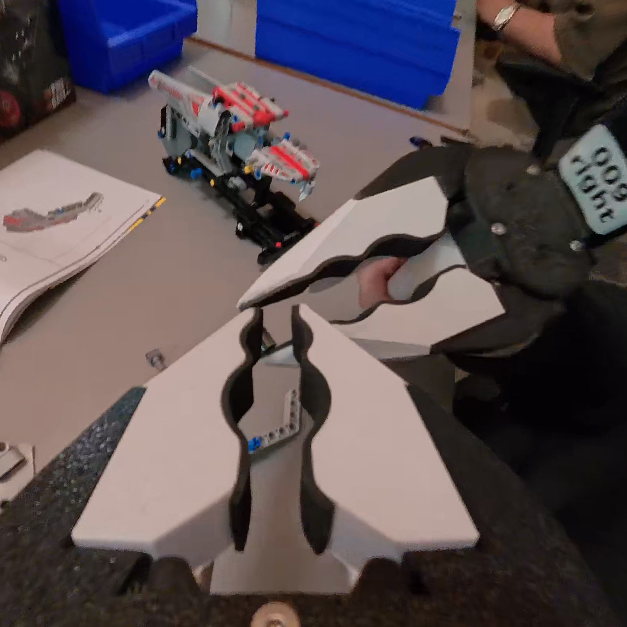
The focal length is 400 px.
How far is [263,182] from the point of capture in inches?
13.54

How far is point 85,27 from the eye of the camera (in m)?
0.416

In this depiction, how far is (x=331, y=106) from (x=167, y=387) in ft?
1.917

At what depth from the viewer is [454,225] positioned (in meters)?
0.193

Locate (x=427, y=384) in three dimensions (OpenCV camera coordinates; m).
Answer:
(0.081, 0.054, 0.296)

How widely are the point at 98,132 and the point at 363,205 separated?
372mm

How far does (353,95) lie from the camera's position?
2.094 ft

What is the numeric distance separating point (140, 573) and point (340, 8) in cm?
68.5

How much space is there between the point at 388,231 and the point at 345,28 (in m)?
0.553

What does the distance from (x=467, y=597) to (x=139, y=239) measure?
0.330 metres

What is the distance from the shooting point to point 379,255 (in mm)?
179

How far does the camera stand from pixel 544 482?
0.780 feet

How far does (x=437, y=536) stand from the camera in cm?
6.3

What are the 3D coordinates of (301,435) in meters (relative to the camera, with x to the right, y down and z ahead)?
(-0.009, 0.077, 0.242)

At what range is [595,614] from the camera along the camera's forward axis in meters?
0.055

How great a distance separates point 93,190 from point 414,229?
0.303 meters

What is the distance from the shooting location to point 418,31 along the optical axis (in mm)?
585

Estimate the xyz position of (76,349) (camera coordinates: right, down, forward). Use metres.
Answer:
(-0.151, 0.024, 0.242)
